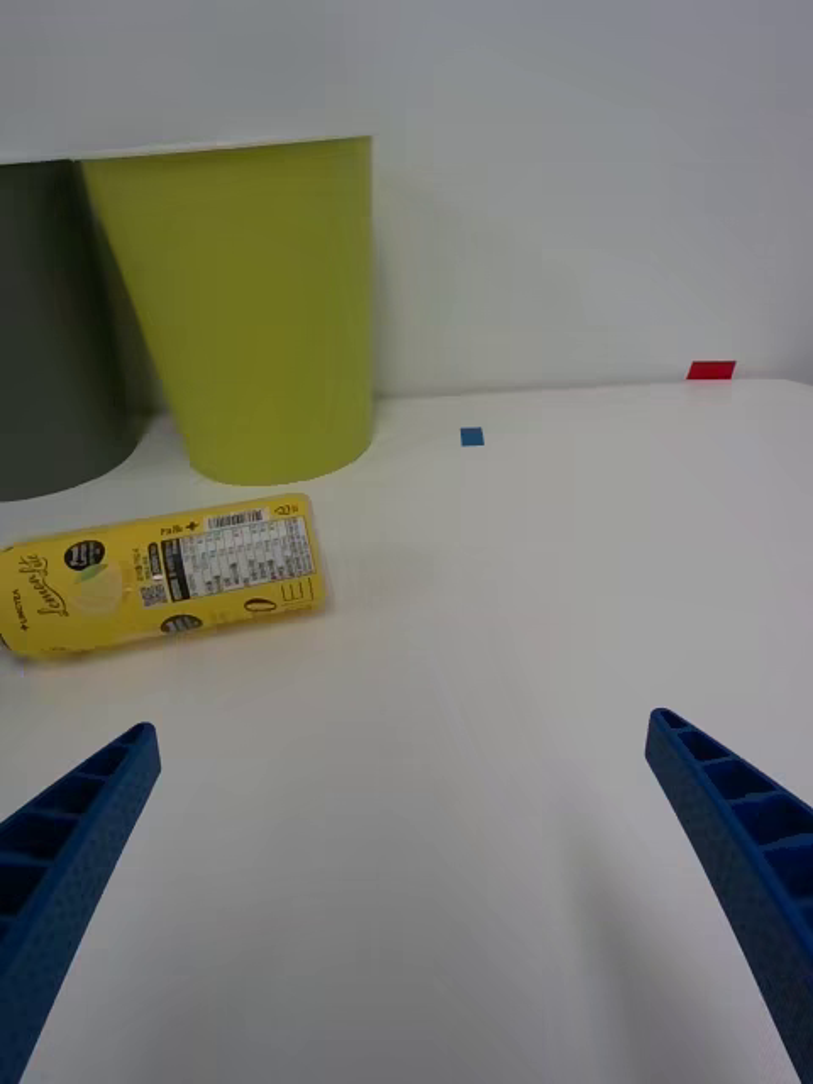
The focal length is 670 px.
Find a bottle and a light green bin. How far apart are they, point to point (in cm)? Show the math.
Bottle: pixel (163, 573), depth ≈ 33.0 cm
Light green bin: pixel (244, 304), depth ≈ 42.7 cm
Gap across the image ≈ 17.1 cm
Depth gap = 42.7 - 33.0 = 9.7 cm
Straight-line distance = sqrt(gap across the image^2 + depth gap^2) = sqrt(17.1^2 + 9.7^2) = 19.7 cm
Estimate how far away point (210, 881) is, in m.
0.243
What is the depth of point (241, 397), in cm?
46.8
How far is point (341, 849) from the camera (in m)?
0.251
